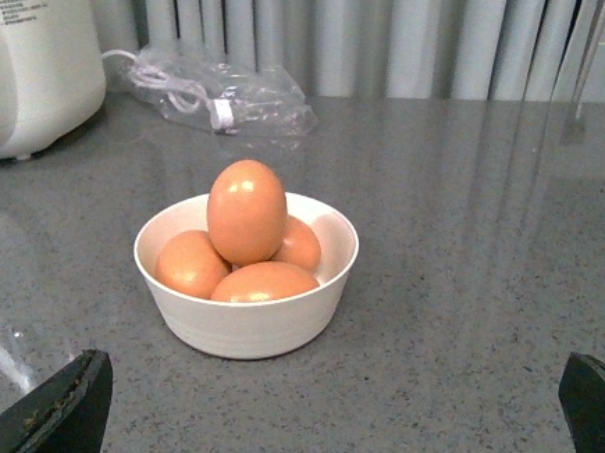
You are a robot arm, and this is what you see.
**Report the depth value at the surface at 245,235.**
27.9 cm.

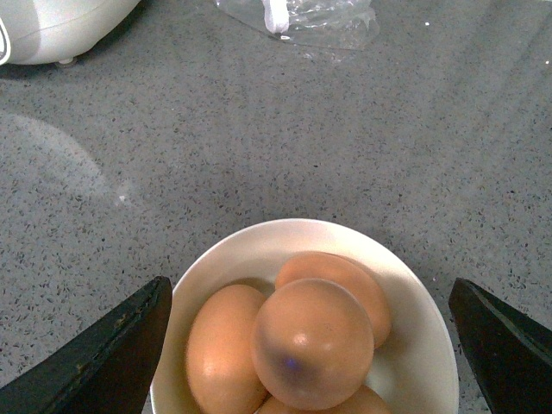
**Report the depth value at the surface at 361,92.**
29.4 cm.

